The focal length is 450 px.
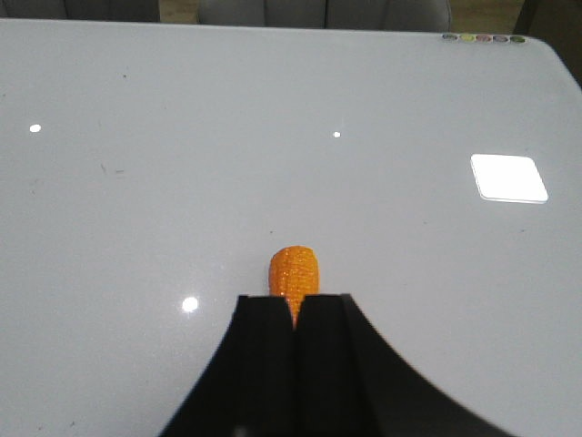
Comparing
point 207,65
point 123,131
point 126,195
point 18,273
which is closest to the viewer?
point 18,273

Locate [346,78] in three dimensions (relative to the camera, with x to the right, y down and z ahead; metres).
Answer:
(0.089, -0.196, 0.680)

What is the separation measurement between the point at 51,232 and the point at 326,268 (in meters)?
0.282

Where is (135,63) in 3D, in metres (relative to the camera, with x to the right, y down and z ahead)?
(-0.238, -0.225, 0.701)

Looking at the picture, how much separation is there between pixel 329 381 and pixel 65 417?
0.330 m

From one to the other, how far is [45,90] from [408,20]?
0.632 meters

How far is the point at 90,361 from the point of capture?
1.205 ft

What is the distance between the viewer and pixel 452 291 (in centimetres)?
41.9

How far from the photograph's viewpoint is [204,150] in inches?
21.91

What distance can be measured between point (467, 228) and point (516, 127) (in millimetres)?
213

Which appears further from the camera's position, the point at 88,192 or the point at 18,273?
the point at 88,192

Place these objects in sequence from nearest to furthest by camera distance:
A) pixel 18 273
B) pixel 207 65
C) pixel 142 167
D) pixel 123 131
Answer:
1. pixel 18 273
2. pixel 142 167
3. pixel 123 131
4. pixel 207 65

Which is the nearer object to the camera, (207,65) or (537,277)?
(537,277)

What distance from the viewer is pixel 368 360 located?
0.284 feet

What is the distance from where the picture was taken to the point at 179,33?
30.43 inches

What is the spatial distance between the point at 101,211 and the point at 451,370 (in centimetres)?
37.4

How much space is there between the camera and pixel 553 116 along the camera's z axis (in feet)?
2.031

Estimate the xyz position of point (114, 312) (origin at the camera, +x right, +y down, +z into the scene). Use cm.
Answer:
(-15.4, 9.2, 39.9)

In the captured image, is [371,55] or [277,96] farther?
[371,55]

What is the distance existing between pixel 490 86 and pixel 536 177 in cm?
20.5

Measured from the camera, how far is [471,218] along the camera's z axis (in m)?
0.485

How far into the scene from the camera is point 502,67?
2.336ft

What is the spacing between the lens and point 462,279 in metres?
0.430
